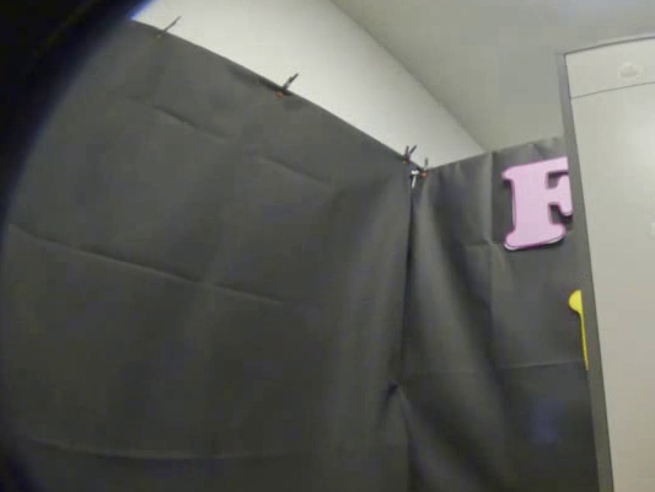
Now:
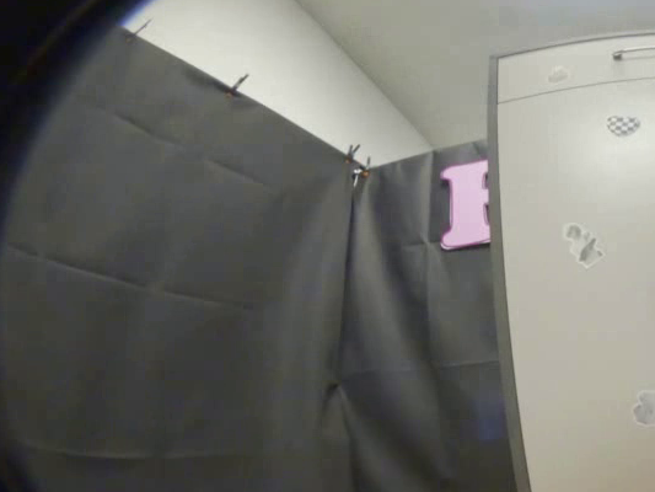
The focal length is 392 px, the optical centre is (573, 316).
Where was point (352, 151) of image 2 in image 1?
[408, 152]
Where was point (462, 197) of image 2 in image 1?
[525, 197]
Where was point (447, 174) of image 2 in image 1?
[509, 174]
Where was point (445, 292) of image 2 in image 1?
[509, 292]
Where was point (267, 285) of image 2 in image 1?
[325, 284]
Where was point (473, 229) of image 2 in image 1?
[538, 229]
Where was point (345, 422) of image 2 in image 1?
[404, 423]
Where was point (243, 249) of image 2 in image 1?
[301, 247]
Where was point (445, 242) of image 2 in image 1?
[509, 243]
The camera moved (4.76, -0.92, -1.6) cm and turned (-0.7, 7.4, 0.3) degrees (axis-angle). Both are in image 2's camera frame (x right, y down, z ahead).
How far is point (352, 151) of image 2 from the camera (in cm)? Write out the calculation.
Match in image 1: (408, 152)
Lens distortion: too large to triangulate
Depth ≈ 119.3 cm
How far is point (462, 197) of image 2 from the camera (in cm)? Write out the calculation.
Match in image 1: (525, 197)
Lens distortion: too large to triangulate
Depth ≈ 114.0 cm
